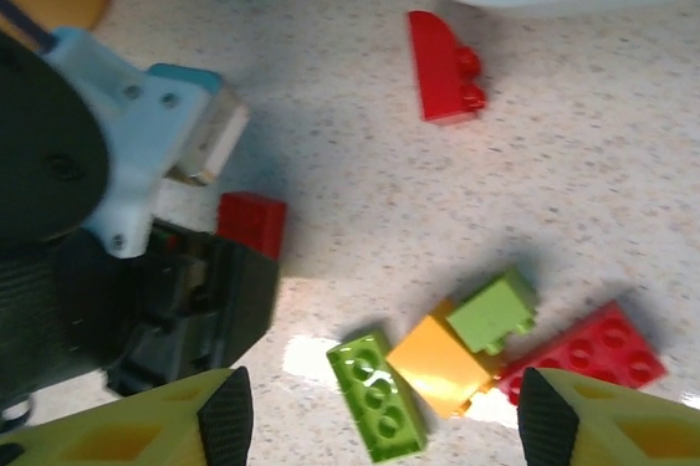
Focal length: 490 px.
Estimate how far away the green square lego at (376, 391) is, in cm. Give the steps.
True size ≈ 6.3 cm
Endpoints: (354, 340), (404, 456)
Size in the image = sqrt((404 - 354)^2 + (456 - 340)^2) = 126 px
Distance from the camera = focal length * true size / size in the image = 490 * 6.3 / 126 = 24.5 cm
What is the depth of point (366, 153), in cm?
25.4
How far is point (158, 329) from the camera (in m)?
0.178
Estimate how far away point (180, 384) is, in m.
0.081
